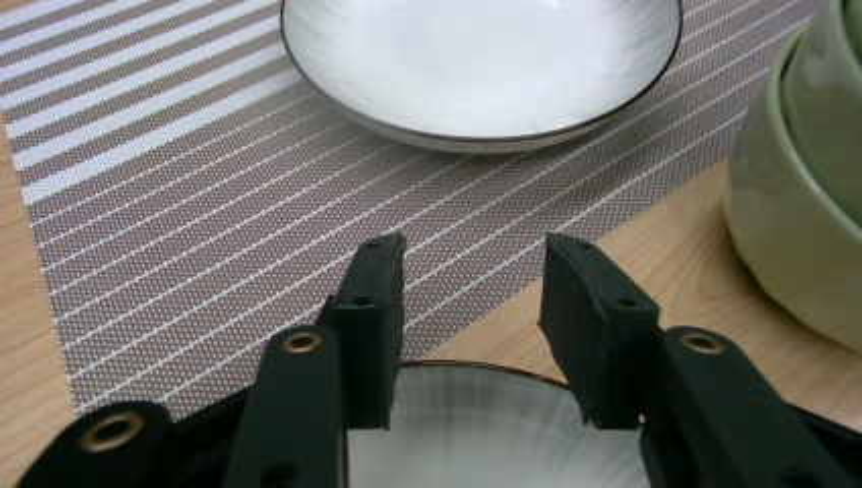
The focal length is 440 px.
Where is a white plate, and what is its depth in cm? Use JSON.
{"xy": [488, 432], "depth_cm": 10.5}
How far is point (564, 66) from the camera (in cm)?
21.1
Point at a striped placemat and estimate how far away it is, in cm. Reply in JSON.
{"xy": [210, 190], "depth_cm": 19.3}
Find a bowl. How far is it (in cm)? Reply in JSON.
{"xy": [462, 76], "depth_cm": 21.2}
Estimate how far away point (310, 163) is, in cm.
19.8
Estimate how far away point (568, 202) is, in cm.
18.5
